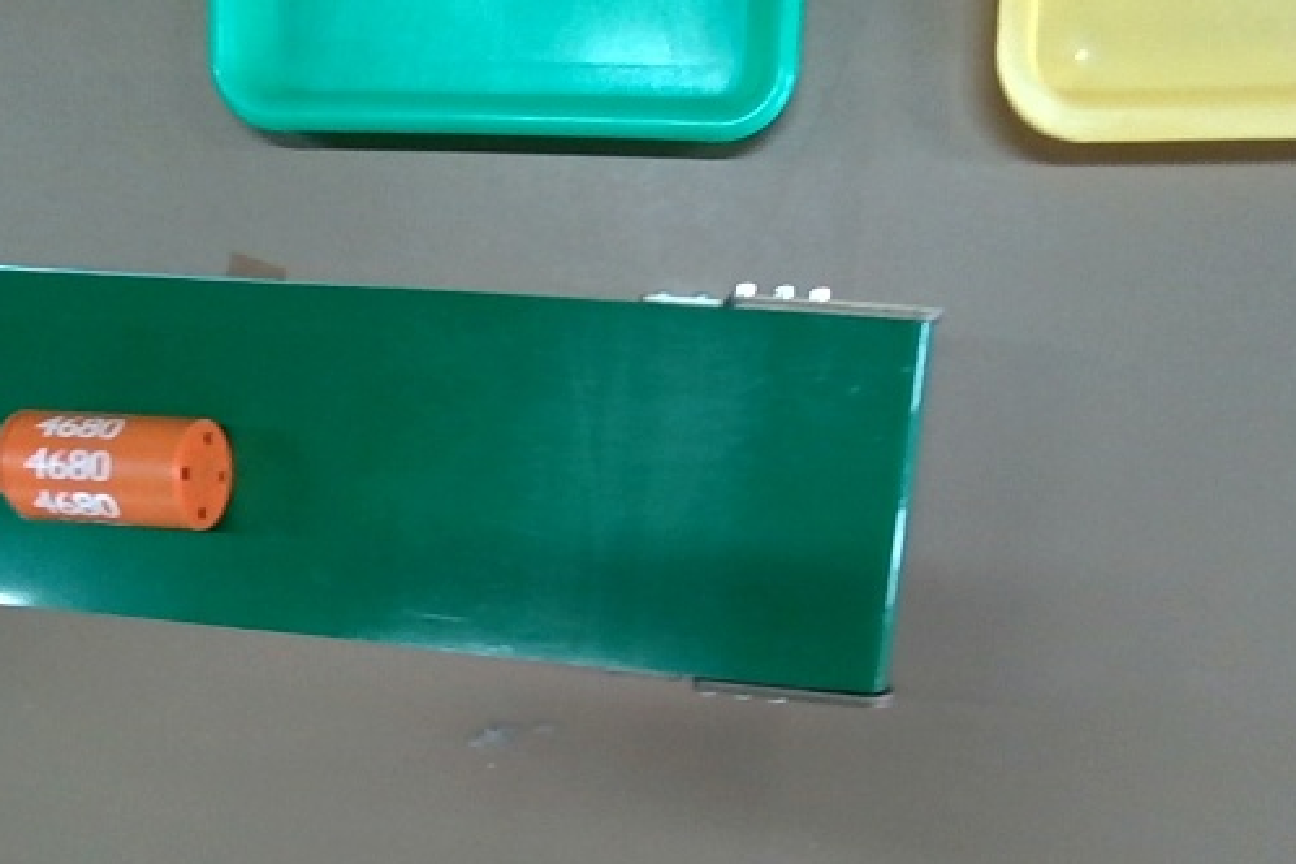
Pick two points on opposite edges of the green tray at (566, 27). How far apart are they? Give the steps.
Physical size: about 25.2 cm
Edge pixels: (212, 29), (800, 29)
Apparent size = 800 - 212 = 588 px
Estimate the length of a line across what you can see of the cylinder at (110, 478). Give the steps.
Physical size: about 4.4 cm
Edge pixels: (108, 524), (115, 415)
Apparent size = sqrt((115 - 108)^2 + (524 - 415)^2) = 109 px
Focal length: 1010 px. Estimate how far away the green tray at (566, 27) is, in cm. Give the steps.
Distance from the camera = focal length * physical size / apparent size = 1010 * 25.2 / 588 = 43.3 cm
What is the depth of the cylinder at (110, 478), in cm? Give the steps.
Distance from the camera = focal length * physical size / apparent size = 1010 * 4.4 / 109 = 40.8 cm
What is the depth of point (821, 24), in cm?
42.5
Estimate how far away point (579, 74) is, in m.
0.441
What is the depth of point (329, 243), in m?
0.472
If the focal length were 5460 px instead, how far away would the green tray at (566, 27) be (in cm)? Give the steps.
Distance from the camera = focal length * physical size / apparent size = 5460 * 25.2 / 588 = 234.0 cm
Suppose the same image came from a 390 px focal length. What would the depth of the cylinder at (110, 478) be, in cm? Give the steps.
Distance from the camera = focal length * physical size / apparent size = 390 * 4.4 / 109 = 15.7 cm
